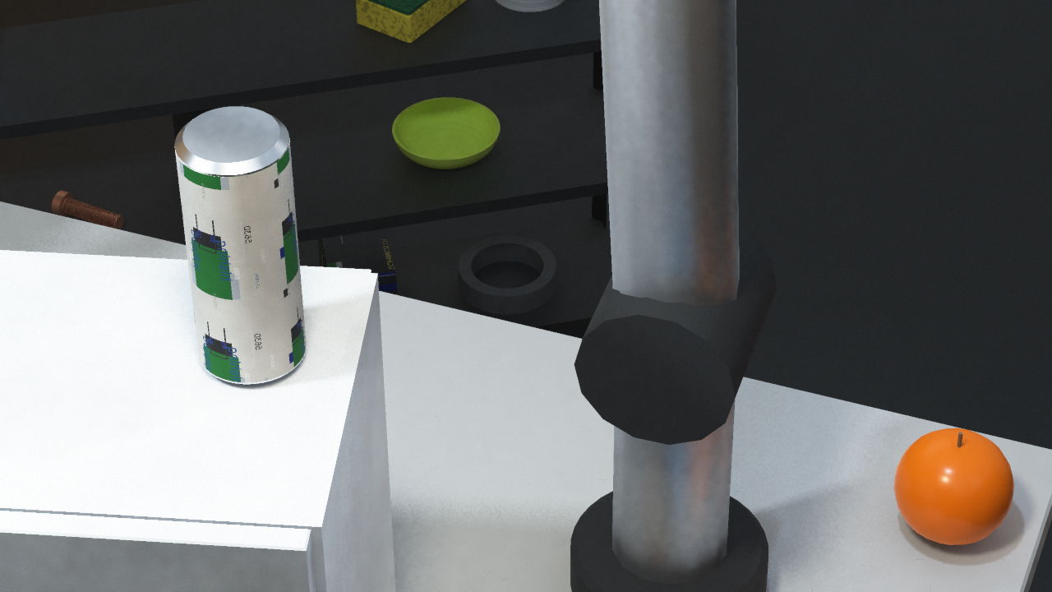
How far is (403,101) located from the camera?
3029 millimetres

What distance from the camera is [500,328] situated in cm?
173.8

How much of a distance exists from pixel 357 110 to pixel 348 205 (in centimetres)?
46.4

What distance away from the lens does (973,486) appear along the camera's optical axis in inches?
60.40

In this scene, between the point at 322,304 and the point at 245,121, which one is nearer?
the point at 245,121

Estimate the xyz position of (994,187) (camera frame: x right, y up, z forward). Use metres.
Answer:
(0.517, 0.119, 2.890)

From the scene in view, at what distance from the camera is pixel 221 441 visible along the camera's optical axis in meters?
1.25

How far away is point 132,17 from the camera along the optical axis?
8.272 feet

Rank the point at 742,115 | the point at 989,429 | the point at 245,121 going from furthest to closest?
the point at 742,115
the point at 989,429
the point at 245,121

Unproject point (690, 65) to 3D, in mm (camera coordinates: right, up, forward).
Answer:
(81, 113, 1283)

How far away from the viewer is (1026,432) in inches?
101.47

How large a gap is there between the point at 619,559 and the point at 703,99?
13.13 inches

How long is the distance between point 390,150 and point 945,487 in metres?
1.20

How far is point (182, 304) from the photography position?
132.6cm

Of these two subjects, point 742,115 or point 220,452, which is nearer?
point 220,452

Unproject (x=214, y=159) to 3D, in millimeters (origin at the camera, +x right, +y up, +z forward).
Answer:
(-142, 62, 1194)

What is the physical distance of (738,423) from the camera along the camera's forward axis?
1.66 m

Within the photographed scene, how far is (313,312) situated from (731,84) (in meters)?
0.24

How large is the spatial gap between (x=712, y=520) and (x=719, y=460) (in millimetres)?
45

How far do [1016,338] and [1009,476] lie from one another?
1.16 metres

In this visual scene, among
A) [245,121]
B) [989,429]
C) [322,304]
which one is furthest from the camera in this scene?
[989,429]

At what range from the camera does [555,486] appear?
1619 mm

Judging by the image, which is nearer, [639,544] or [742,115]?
[639,544]
